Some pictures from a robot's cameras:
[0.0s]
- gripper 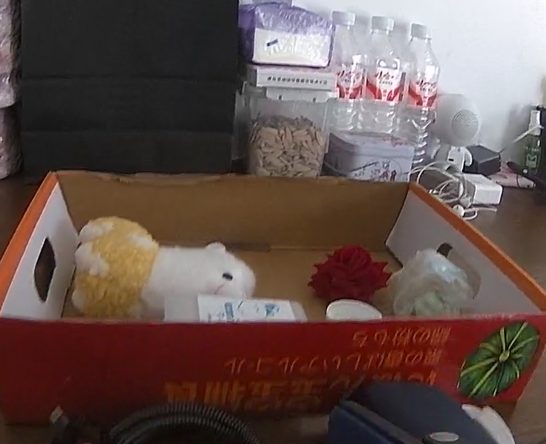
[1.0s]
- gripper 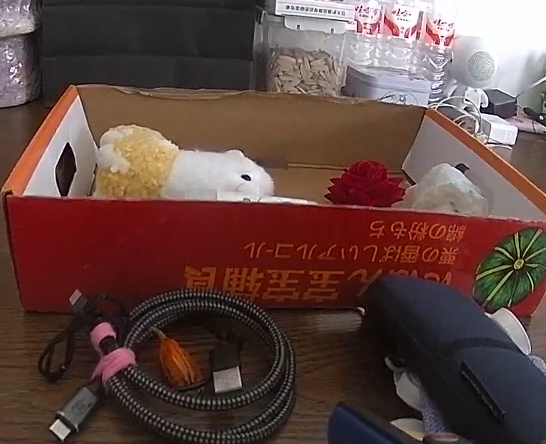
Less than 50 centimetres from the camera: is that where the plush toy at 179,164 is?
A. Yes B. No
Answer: A
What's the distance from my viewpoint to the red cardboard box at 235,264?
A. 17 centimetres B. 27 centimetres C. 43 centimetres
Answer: B
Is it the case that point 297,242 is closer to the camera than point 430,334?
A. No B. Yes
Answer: A
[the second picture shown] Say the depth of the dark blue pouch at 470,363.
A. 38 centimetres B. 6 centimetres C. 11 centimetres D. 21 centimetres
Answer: D
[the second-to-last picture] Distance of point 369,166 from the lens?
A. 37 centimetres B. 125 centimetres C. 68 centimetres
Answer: C
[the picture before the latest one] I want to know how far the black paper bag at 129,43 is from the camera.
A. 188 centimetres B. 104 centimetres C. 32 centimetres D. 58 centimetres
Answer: D
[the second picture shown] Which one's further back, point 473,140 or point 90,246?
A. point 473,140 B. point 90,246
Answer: A
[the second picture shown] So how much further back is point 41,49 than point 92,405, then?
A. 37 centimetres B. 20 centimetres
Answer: A
